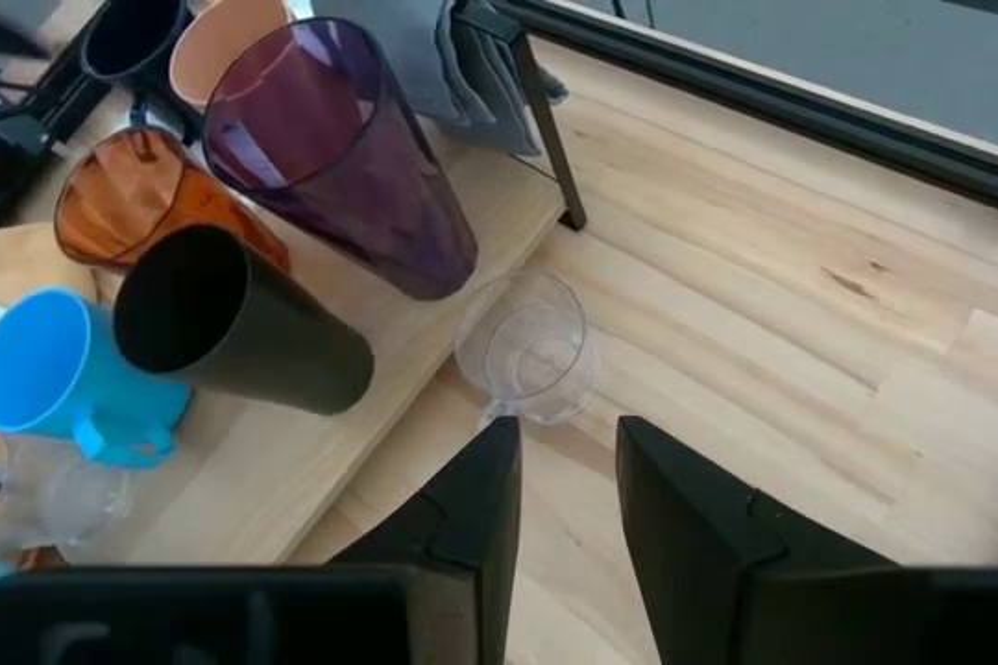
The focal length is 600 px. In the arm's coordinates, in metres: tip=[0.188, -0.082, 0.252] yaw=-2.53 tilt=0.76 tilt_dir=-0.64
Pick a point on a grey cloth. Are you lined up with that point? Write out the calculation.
Grey cloth: at (470, 45)
Where the gripper would land, going straight down: (669, 519)
Offset right in the picture ≈ -0.067 m
Offset up in the picture ≈ 0.217 m
Picture right, in the arm's axes = (cos(yaw), sin(yaw)) = (cos(-2.53), sin(-2.53)) = (-0.819, -0.574)
Picture up, in the arm's axes = (-sin(yaw), cos(yaw)) = (0.574, -0.819)
Move = offset right × picture right + offset up × picture up = -0.067 × (-0.819, -0.574) + 0.217 × (0.574, -0.819) = (0.179, -0.139) m
New position = tip + move = (0.188, -0.082) + (0.179, -0.139) = (0.367, -0.221) m
Distance to move = √(0.179² + (-0.139)²) = 0.227 m
Lined up (within 0.02 m)? 0.227 ≥ 0.02, so no
